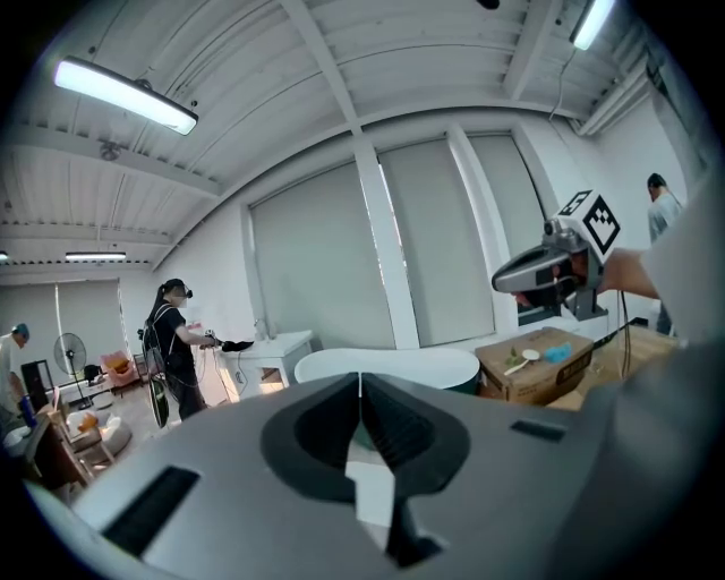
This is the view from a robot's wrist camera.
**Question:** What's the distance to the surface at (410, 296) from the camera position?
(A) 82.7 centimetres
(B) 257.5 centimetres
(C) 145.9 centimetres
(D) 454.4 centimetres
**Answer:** C

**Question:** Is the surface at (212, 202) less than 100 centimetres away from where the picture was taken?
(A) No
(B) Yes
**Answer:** A

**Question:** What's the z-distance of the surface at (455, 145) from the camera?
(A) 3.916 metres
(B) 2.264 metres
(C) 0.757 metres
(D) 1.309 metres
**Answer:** D

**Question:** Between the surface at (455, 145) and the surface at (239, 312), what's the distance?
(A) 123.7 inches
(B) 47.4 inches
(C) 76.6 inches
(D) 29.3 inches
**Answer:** A

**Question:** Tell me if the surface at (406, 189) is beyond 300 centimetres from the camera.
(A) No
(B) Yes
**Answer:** A

